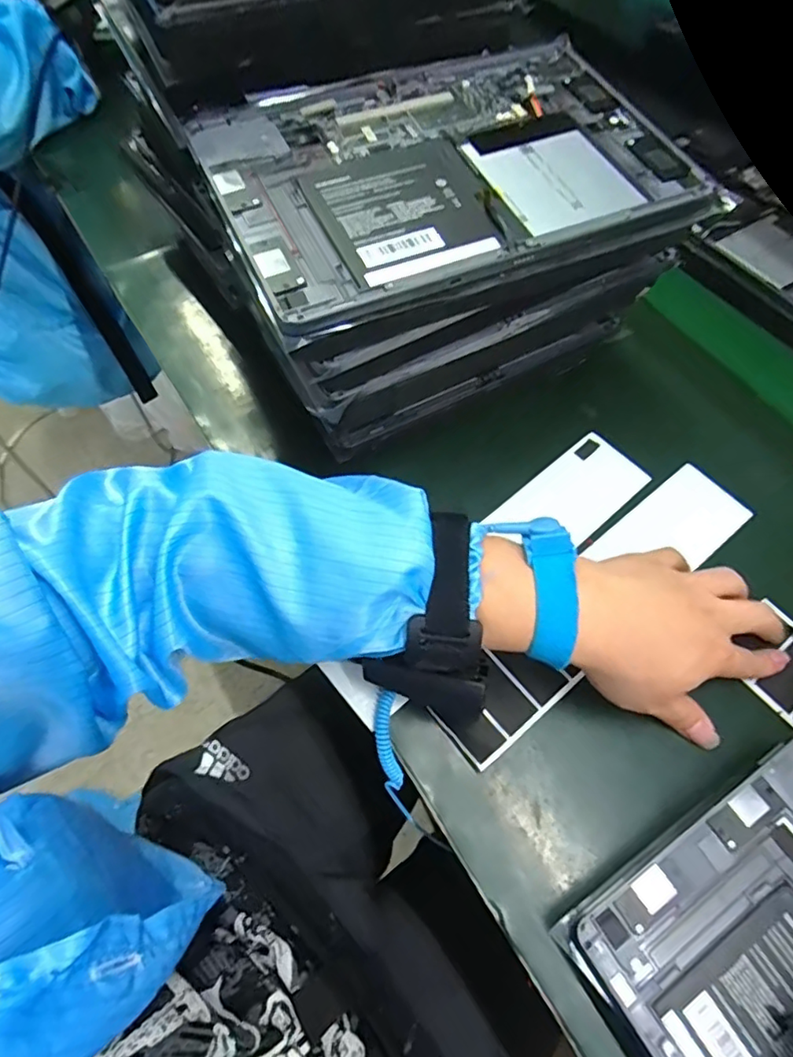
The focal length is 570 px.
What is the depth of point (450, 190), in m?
0.310
